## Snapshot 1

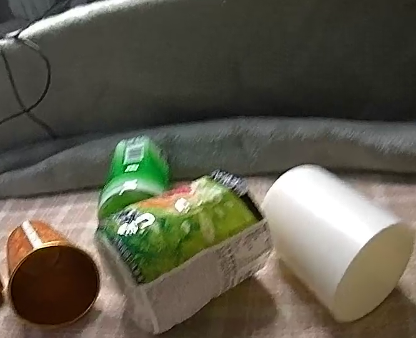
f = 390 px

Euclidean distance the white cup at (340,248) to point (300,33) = 24.4 centimetres
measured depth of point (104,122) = 44.8 centimetres
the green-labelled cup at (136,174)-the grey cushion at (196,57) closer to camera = the green-labelled cup
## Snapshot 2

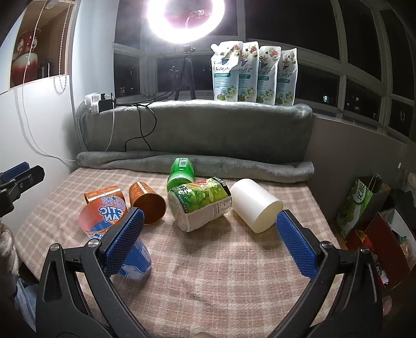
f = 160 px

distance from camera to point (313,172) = 37.4 centimetres
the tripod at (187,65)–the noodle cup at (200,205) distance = 44.9 centimetres
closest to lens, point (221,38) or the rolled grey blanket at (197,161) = the rolled grey blanket at (197,161)
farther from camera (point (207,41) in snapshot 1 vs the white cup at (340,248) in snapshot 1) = point (207,41) in snapshot 1
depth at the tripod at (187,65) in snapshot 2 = 45.6 centimetres
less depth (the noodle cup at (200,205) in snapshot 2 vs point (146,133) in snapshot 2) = the noodle cup at (200,205) in snapshot 2
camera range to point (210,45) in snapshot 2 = 92.1 centimetres
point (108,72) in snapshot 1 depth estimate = 41.5 centimetres
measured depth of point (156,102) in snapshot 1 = 42.9 centimetres
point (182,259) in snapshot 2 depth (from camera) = 22.5 centimetres
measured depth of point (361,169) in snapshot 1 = 37.1 centimetres
